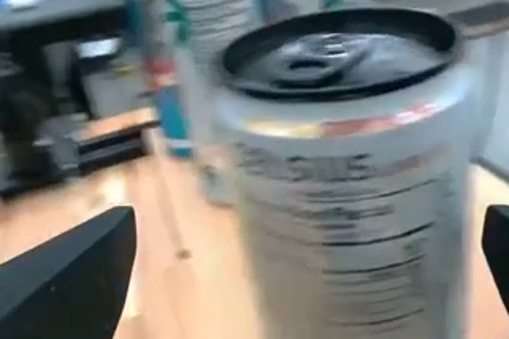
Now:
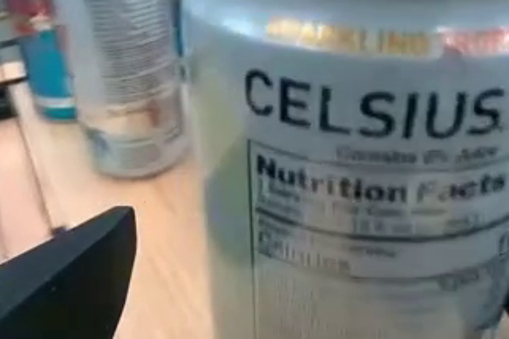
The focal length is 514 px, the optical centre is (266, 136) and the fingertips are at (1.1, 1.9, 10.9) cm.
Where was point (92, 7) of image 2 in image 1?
[201, 70]
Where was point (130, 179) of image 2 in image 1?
[227, 206]
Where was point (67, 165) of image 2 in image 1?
[186, 195]
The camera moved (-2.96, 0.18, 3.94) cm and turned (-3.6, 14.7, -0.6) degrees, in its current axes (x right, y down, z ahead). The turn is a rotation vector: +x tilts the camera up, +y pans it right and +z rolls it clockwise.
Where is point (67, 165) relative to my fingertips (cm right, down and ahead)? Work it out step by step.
Same point in image 1: (186, 195)
Lens distortion: small, but the parallax is too slight for a reliable depth
Depth ≈ 29.4 cm
Right of the camera = (x - centre x) * depth / focal length = (67 - 266) * 29.4 / 514 = -11.4 cm
Down from the camera = (y - centre y) * depth / focal length = (165 - 136) * 29.4 / 514 = 1.7 cm
From the fingertips = (right, down, depth) - fingertips = (-11.4, 1.7, 29.4) - (1.1, 1.9, 10.9) = (-12.5, -0.2, 18.5) cm
Is that point where the fingertips would close? no
